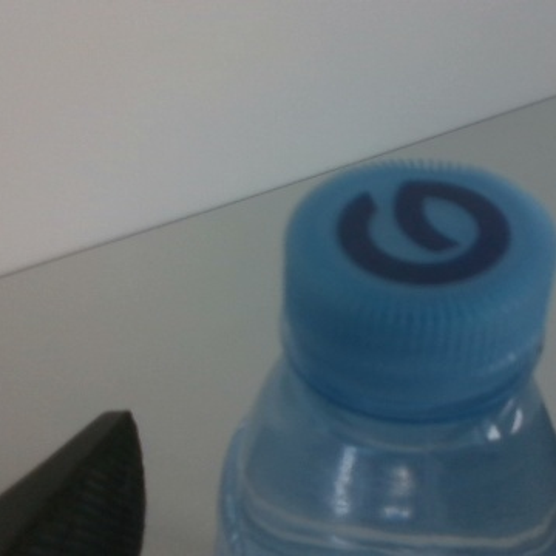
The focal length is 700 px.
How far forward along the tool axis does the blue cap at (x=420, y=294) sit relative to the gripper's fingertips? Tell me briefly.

22.2 cm forward.

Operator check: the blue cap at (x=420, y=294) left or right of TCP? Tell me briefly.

The answer is right.

